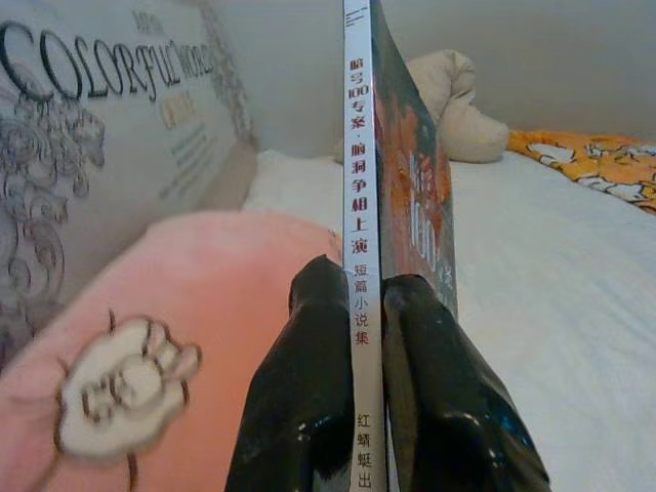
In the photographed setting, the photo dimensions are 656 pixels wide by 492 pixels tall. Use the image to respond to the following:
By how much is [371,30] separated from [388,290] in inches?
2.94

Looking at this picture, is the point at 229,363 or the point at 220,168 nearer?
the point at 229,363

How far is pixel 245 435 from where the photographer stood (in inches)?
2.40

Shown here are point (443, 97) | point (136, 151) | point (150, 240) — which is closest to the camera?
point (150, 240)

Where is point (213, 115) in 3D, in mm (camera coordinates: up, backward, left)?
(270, -850, 239)

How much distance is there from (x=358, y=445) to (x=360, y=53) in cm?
9.8

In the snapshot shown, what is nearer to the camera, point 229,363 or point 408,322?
point 408,322

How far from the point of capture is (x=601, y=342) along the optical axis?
0.46 metres

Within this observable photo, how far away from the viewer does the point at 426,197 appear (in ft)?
0.58

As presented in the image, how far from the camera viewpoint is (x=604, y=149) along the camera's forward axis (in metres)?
1.21

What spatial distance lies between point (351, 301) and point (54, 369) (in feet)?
0.70

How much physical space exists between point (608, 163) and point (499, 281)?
74.4 cm

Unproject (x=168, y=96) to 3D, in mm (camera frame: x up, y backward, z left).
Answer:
(220, -606, 237)

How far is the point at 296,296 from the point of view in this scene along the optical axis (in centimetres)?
8.7

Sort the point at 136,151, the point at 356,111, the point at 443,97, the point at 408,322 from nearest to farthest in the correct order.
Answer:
1. the point at 408,322
2. the point at 356,111
3. the point at 136,151
4. the point at 443,97

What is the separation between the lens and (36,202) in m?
0.31

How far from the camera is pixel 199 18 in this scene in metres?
0.88

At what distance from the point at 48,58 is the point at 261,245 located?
242mm

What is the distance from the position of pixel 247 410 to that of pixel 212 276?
25.3 centimetres

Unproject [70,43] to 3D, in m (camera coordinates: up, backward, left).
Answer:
(0.192, -0.390, 0.246)

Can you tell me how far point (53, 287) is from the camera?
0.31 meters

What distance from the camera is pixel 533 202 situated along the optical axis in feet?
2.83

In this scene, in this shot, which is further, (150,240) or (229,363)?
(150,240)
